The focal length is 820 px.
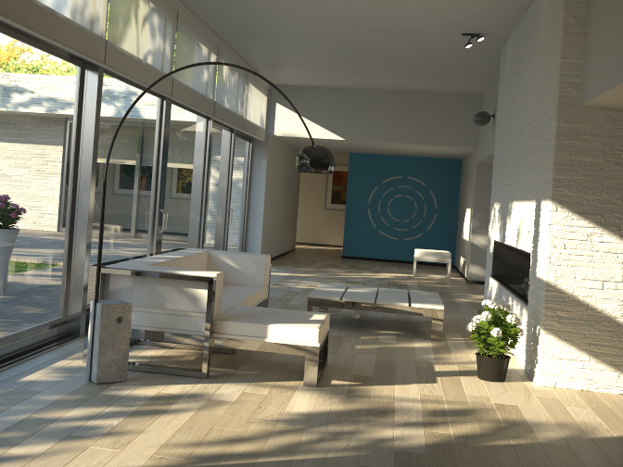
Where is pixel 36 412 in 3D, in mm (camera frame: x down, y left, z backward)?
(909, 1395, -4152)

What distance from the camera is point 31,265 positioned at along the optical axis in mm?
5576

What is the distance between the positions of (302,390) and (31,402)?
163 centimetres

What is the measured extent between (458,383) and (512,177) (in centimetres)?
274

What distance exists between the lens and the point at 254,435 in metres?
4.08

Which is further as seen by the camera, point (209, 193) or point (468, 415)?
point (209, 193)

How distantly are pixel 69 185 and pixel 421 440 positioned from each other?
332 cm

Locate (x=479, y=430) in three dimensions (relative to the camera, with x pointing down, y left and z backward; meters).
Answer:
(1.06, -0.90, -4.54)

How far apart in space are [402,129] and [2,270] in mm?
9248

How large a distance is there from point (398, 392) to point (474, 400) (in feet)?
1.54

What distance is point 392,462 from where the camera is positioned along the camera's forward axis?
3847 mm

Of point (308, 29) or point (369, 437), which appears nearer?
point (369, 437)

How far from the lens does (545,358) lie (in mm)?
5822

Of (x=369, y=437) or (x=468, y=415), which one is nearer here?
(x=369, y=437)

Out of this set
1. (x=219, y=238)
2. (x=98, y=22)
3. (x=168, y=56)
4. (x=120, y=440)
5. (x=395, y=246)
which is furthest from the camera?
(x=395, y=246)

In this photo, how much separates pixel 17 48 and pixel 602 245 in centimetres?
410

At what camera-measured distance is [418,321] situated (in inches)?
337

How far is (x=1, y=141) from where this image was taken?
4983 millimetres

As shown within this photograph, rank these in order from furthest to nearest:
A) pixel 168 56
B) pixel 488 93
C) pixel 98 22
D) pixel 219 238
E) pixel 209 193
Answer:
pixel 488 93
pixel 219 238
pixel 209 193
pixel 168 56
pixel 98 22

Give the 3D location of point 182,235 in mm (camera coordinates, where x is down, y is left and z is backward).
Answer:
(25, 1446, -9136)

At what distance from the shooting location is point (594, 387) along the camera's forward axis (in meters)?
5.78

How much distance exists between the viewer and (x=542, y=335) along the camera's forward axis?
19.1ft

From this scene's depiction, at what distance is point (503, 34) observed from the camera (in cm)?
868
